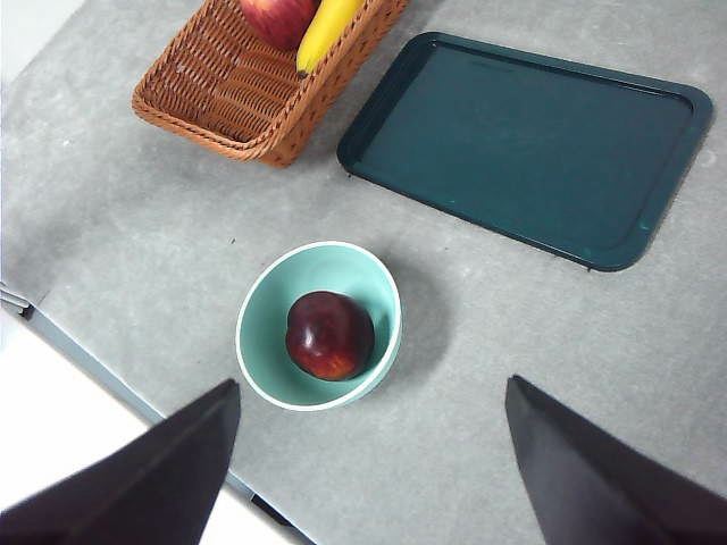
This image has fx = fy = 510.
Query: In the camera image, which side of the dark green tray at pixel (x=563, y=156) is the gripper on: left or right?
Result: Left
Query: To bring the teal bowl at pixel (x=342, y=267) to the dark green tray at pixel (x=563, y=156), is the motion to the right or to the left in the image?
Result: Right
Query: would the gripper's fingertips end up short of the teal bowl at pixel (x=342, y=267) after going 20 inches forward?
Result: No
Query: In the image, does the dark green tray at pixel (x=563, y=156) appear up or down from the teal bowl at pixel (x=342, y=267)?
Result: Up
